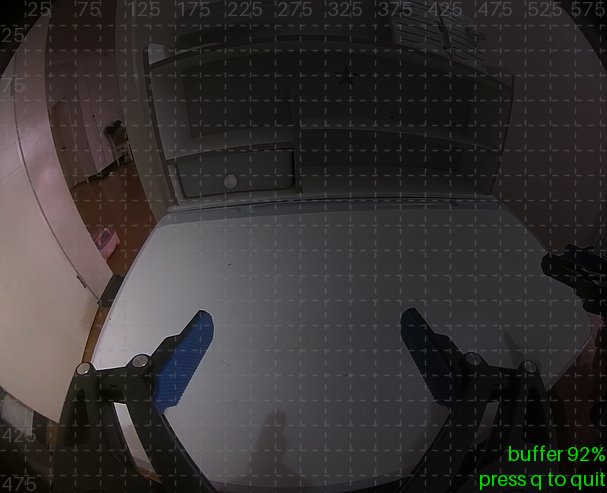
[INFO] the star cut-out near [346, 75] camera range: 0.409 m
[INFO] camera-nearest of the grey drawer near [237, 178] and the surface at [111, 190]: the grey drawer near [237, 178]
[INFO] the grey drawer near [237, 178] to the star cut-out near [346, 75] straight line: 0.332 m
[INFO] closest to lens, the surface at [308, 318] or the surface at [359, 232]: the surface at [308, 318]
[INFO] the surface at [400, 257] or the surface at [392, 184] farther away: the surface at [392, 184]
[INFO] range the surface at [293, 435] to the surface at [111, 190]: 3.463 m
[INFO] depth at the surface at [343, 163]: 0.550 m
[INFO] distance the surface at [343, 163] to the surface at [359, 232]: 0.277 m
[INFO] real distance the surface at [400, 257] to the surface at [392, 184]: 0.233 m
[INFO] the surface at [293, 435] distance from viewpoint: 0.146 m
